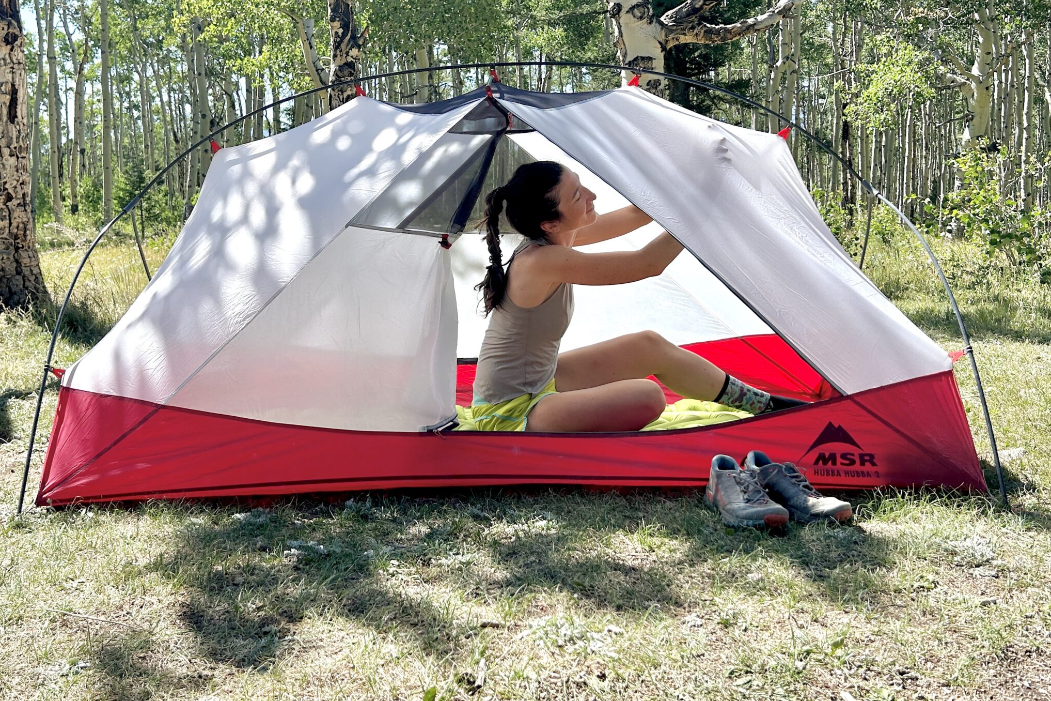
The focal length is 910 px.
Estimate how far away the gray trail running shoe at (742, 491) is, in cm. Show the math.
Opposite edges: (715, 455), (783, 526)
True size parallel to the image plane ≈ 28.9 cm
Apparent size = √((783 − 715)² + (526 − 455)²) = 98 px
Depth = focal length × true size / apparent size = 910 × 28.9 / 98 = 268.4 cm
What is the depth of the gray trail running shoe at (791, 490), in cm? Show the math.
Opposite edges: (747, 453), (843, 522)
True size parallel to the image plane ≈ 35.3 cm
Apparent size = √((843 − 747)² + (522 − 453)²) = 118 px
Depth = focal length × true size / apparent size = 910 × 35.3 / 118 = 272.2 cm
